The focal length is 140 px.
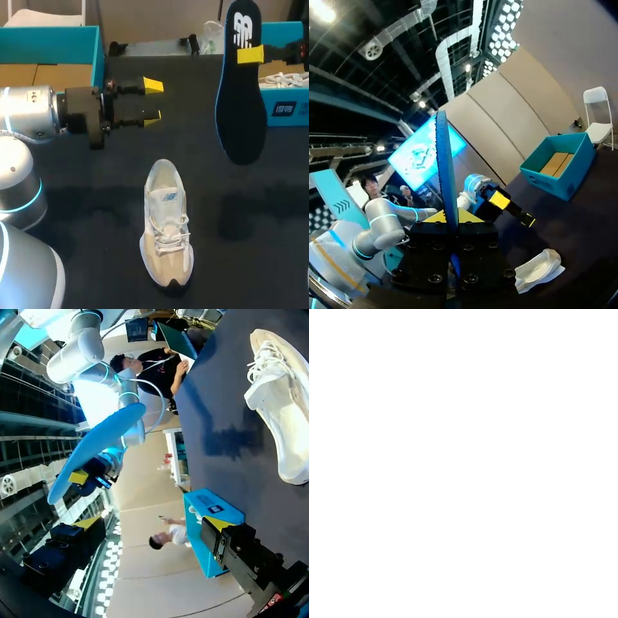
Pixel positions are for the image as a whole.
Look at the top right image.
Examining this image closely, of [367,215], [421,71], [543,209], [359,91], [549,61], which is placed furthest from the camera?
[421,71]

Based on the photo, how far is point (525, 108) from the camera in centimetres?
227.7

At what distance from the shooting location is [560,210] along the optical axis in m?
0.432

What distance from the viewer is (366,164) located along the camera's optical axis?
5.059 metres

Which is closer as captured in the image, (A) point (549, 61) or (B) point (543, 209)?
(B) point (543, 209)

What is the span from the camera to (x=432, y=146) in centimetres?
190.1

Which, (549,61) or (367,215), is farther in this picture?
(549,61)

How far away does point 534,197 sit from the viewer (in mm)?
648

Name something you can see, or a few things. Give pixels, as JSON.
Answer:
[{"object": "insole", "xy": [537, 271]}]

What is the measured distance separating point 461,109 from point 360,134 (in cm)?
431.0

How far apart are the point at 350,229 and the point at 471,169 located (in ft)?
5.882

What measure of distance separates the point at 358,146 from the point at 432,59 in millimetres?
4472

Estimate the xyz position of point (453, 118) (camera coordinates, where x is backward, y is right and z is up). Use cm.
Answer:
(-203.4, -14.9, 55.0)

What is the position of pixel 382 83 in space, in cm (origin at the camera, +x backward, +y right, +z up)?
(-358.4, -271.1, 246.1)

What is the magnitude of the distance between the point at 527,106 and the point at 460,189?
77.28 inches

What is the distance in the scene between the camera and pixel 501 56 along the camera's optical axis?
4.188 m

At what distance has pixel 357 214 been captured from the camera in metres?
1.805

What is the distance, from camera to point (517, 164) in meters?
2.257
